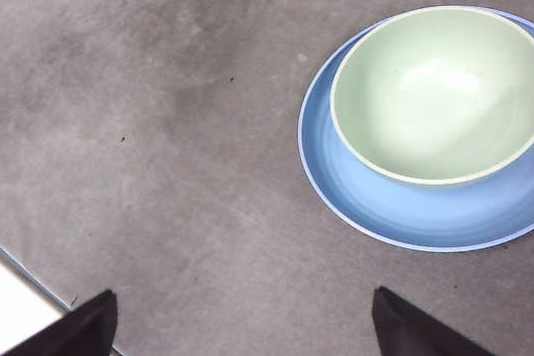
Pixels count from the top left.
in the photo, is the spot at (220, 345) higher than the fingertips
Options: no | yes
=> no
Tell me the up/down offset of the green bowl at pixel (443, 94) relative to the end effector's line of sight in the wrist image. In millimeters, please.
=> up: 16 mm
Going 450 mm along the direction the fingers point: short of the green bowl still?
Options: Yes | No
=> No
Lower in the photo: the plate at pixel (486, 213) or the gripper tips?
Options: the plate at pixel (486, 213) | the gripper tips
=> the gripper tips
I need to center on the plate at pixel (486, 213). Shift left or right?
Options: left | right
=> right
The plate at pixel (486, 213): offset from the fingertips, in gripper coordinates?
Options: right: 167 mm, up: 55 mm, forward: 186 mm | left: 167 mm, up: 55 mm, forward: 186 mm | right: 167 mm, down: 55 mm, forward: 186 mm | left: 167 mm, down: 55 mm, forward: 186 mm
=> right: 167 mm, down: 55 mm, forward: 186 mm
